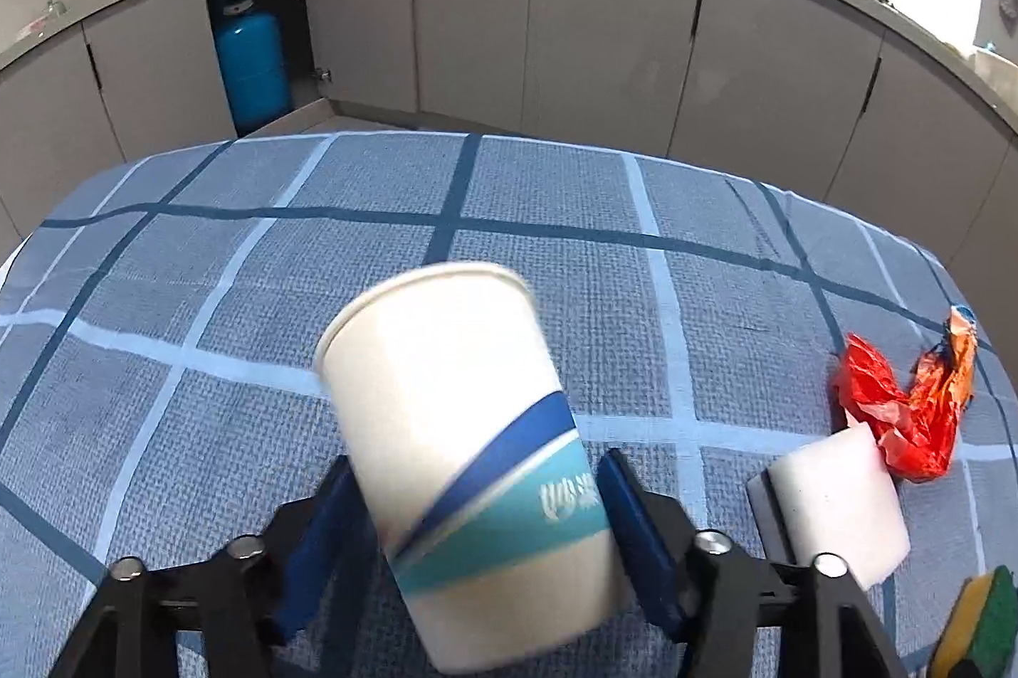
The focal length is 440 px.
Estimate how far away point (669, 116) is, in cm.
90.3
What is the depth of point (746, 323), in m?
0.175
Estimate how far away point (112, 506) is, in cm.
12.0
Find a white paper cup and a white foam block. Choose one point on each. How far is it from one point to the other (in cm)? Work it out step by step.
White paper cup: pixel (437, 371), depth ≈ 9.2 cm
White foam block: pixel (836, 499), depth ≈ 9.8 cm
Offset in the image plane ≈ 13.0 cm
Depth offset = 9.8 − 9.2 = 0.6 cm
Distance = √(offset in the image plane² + depth offset²) = √(13.0² + 0.6²) = 13.0 cm
